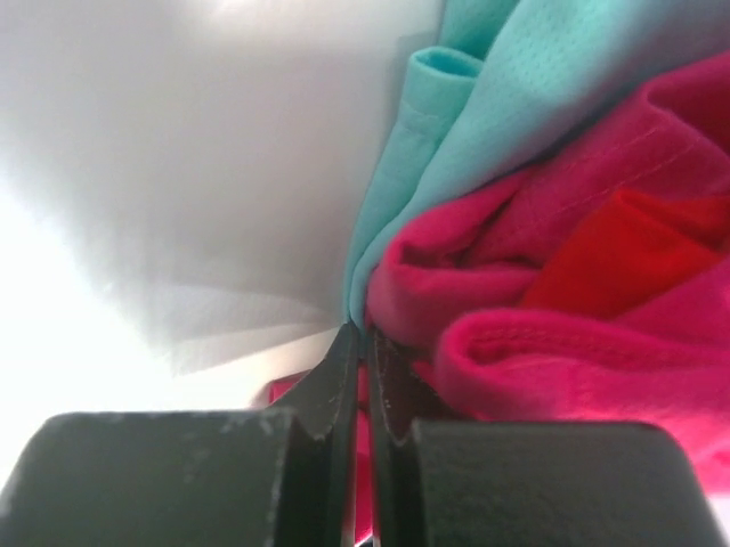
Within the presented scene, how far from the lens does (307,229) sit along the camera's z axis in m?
0.111

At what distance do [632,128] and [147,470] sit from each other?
0.351 feet

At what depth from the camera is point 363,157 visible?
0.102 meters

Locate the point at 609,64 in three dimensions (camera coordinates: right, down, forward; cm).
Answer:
(5.0, -4.4, 9.1)

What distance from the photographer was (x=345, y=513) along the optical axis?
0.210 feet

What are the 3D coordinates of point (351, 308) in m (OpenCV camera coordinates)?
(-0.004, 0.009, 0.137)

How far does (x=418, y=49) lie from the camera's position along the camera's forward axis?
0.088 metres

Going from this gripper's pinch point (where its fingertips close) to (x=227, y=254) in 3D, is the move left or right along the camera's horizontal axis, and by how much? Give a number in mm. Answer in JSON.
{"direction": "left", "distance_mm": 31}

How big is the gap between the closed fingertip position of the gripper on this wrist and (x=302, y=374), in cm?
3.7

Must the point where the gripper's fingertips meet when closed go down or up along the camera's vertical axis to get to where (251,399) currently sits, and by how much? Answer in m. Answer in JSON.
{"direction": "down", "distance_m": 0.027}

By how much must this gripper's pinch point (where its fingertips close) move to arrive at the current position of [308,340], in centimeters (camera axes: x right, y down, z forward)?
(-1.9, 0.3, 0.4)

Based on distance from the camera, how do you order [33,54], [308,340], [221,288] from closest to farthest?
[33,54]
[221,288]
[308,340]

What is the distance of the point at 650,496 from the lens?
3.0 cm

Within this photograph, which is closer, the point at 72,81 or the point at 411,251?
the point at 72,81

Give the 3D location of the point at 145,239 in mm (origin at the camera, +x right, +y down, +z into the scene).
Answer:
(-43, -8, 87)

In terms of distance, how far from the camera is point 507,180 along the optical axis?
11.1 cm

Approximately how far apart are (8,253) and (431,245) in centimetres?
8.6

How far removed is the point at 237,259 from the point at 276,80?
4.4 centimetres

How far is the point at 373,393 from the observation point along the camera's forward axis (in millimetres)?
89

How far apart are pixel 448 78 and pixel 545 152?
0.033 metres

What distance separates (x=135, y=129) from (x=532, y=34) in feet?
0.250

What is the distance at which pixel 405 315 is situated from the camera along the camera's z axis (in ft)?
0.392

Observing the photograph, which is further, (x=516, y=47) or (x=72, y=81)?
(x=516, y=47)

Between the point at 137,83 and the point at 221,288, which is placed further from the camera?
the point at 221,288

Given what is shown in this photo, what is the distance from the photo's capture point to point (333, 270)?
13.1 cm

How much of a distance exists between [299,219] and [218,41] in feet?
0.149

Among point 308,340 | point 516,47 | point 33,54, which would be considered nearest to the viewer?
point 33,54
